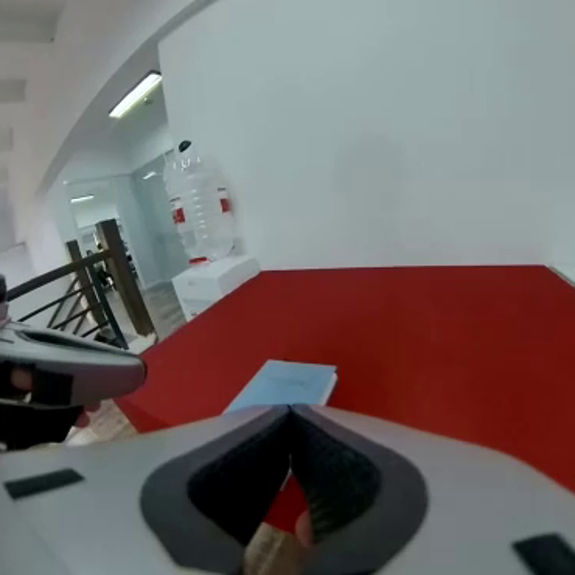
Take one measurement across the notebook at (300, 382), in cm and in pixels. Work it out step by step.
True size ≈ 16.6 cm
Opposite edges: (244, 387), (335, 379)
Apparent size = √((335 − 244)² + (387 − 379)²) = 91 px
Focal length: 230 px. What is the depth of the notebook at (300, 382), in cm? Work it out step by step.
Depth = focal length × true size / apparent size = 230 × 16.6 / 91 = 42.0 cm
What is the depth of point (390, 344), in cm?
46.0
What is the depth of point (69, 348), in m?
0.109
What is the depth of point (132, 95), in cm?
251.9
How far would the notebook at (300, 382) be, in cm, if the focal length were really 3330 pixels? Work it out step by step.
Depth = focal length × true size / apparent size = 3330 × 16.6 / 91 = 607.5 cm
